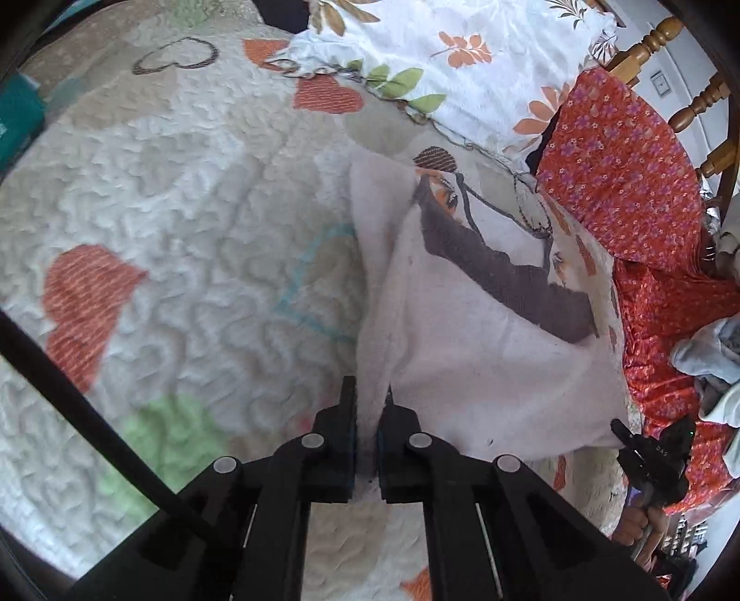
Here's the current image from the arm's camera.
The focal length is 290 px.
Which is at less depth: the surface at (444, 106) or the surface at (443, 309)? Answer in a sentence. The nearer to the camera, of the surface at (444, 106) and the surface at (443, 309), is the surface at (443, 309).
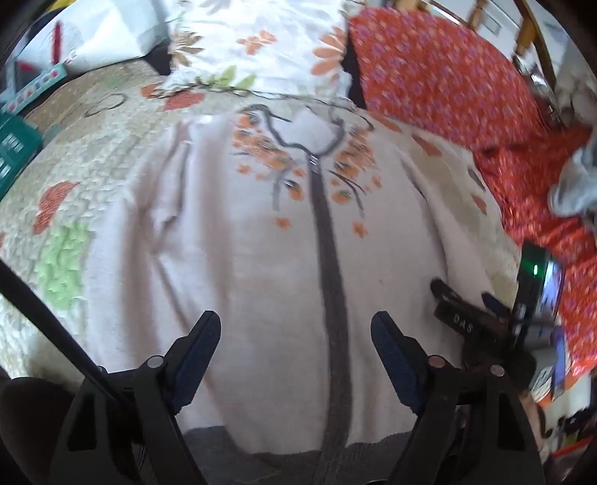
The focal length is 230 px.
Which is at less depth: the surface at (401, 238) or the surface at (321, 430)? Answer in a sentence. The nearer to the camera, of the surface at (401, 238) and the surface at (321, 430), is the surface at (321, 430).
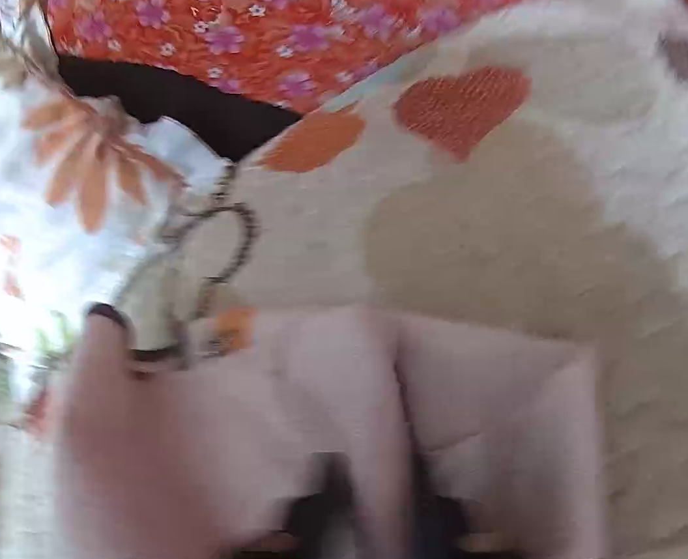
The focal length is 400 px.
Which is at less depth: the surface at (571, 512) or the surface at (83, 277)? Answer in a sentence. The nearer to the camera, of the surface at (571, 512) and the surface at (83, 277), is the surface at (571, 512).
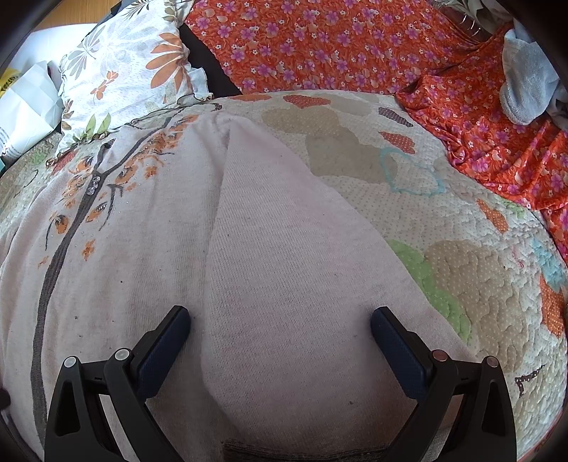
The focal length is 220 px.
Which is at less depth: the surface at (170, 232) or the surface at (386, 213)? Answer in a sentence. The nearer to the camera, of the surface at (170, 232) and the surface at (386, 213), is the surface at (170, 232).
